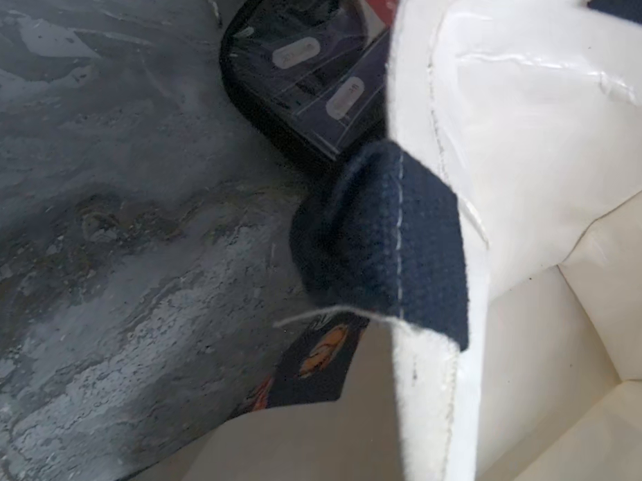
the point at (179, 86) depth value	319 millimeters.
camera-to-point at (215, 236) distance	299 millimeters.
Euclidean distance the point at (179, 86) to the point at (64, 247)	109 millimeters.
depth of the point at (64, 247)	280 millimeters.
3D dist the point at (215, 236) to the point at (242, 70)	92 millimeters.
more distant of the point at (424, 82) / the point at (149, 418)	The point at (149, 418).
